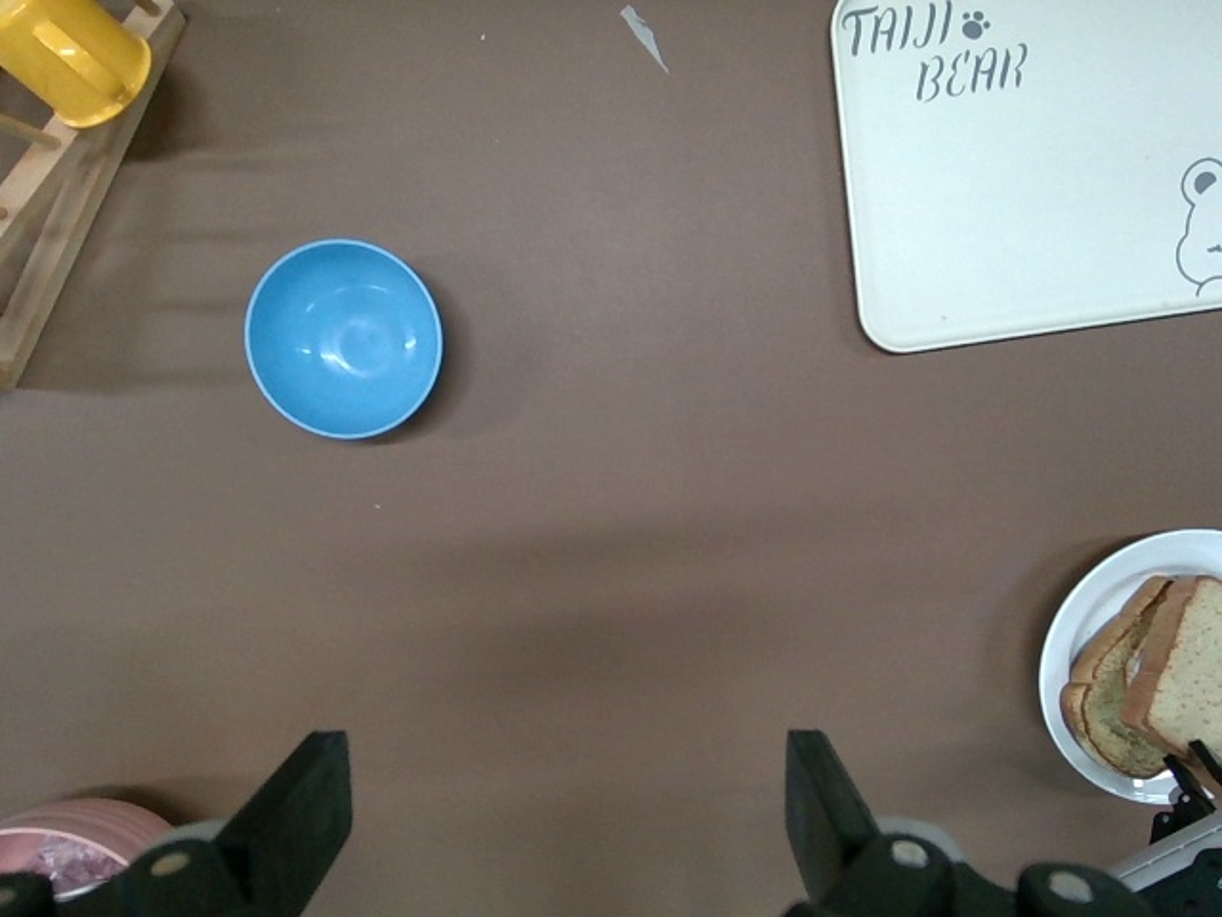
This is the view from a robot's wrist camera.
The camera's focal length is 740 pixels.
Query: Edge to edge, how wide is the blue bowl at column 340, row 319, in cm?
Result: 13.6 cm
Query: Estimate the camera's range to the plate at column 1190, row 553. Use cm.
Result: 56.0 cm
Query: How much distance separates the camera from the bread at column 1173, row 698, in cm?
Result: 53.4 cm
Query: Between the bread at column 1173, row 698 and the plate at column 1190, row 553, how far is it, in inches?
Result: 4.4 in
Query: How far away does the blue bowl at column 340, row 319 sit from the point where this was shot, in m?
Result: 0.546 m
